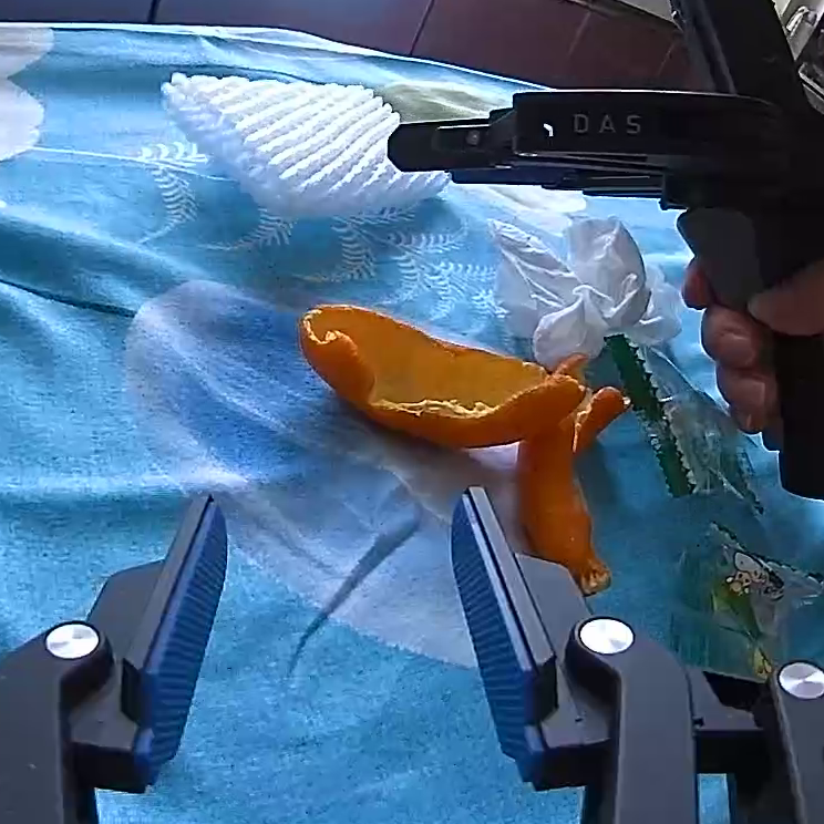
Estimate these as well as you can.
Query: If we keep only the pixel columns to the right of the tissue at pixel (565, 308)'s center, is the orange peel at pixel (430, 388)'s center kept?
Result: no
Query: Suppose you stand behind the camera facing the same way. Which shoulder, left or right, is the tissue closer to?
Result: right
